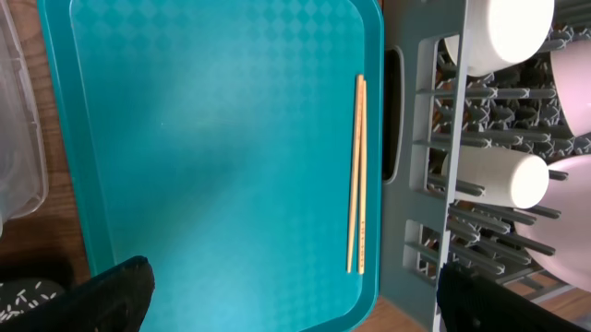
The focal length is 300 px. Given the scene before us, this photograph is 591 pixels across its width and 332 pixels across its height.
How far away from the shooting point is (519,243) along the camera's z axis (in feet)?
1.439

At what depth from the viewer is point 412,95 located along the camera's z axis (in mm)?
315

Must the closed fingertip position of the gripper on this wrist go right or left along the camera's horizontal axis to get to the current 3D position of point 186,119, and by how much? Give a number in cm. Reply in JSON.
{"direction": "left", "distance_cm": 10.0}

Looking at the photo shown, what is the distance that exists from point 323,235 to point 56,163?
26.8cm

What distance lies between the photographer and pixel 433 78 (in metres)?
0.297

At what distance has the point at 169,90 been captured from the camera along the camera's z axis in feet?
0.870

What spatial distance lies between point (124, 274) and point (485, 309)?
3.67 inches

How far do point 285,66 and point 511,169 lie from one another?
0.255m

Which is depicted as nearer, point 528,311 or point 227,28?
point 528,311

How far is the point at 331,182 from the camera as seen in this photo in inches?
13.68

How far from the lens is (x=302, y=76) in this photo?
1.021 feet

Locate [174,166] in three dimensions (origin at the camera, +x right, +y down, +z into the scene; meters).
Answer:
(-0.113, -0.001, 0.278)

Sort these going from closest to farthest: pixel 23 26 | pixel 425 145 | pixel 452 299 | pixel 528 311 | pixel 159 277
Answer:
1. pixel 528 311
2. pixel 452 299
3. pixel 23 26
4. pixel 159 277
5. pixel 425 145

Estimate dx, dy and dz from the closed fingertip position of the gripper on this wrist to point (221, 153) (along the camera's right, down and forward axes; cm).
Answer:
(-7.2, -4.7, 19.7)

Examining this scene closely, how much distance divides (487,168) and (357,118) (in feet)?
0.495

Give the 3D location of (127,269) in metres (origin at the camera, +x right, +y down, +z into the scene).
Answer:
(-0.047, 0.028, 0.082)

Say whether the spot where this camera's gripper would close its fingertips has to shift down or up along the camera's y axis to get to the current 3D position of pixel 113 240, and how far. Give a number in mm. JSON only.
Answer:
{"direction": "down", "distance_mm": 32}

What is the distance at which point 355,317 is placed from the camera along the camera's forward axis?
15.16 inches

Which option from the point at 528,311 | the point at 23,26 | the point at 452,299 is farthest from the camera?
the point at 23,26

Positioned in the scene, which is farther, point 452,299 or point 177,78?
point 177,78

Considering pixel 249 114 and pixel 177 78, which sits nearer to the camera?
pixel 177 78

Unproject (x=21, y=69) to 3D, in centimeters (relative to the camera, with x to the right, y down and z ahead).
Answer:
(-20.3, -7.2, 21.9)

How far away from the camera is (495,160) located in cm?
32.4

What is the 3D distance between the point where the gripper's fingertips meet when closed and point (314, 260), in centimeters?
27.4

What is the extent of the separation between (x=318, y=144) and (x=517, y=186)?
0.685ft

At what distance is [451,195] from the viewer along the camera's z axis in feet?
0.947

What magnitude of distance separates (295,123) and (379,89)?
10.4cm
